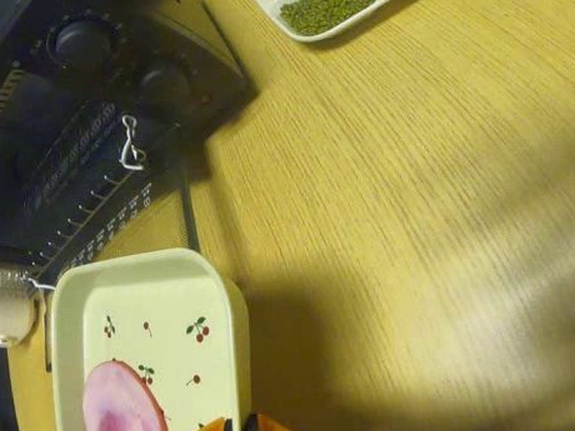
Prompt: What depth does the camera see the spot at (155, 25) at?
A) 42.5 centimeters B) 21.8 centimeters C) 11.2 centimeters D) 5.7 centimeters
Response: B

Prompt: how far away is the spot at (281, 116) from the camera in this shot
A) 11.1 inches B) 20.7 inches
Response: A

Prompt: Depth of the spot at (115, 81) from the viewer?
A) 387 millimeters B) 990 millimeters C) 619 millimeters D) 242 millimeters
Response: D

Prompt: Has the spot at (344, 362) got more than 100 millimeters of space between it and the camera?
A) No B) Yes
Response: B

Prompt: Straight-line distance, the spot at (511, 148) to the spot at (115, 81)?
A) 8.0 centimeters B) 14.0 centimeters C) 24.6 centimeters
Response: C

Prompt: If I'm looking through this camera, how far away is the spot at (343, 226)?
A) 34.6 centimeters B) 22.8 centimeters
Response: B

